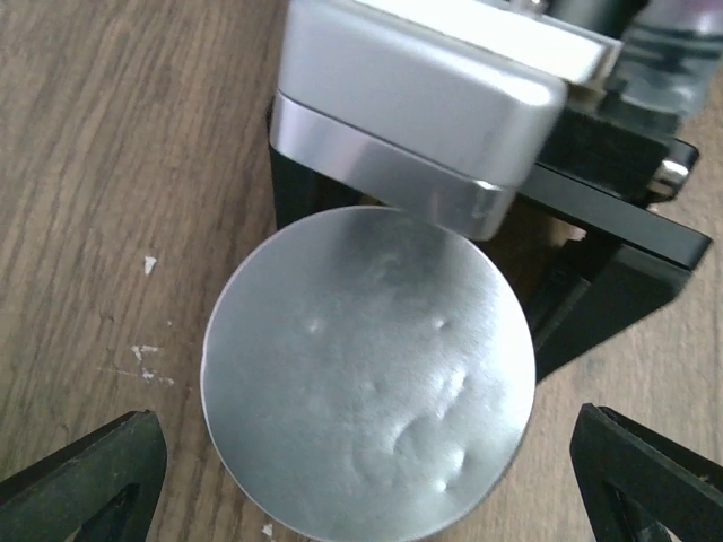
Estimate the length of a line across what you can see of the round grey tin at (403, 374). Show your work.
True size ≈ 8.2 cm
Endpoints: (200, 374), (534, 374)
Apparent size = 534 − 200 = 334 px
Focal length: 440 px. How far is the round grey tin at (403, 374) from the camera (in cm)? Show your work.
Depth = focal length × true size ÷ apparent size = 440 × 8.2 ÷ 334 = 10.8 cm
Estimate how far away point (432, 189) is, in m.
0.067
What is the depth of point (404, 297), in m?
0.112
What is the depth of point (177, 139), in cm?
20.3
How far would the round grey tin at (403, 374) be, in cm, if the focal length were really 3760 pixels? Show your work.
Depth = focal length × true size ÷ apparent size = 3760 × 8.2 ÷ 334 = 92.3 cm
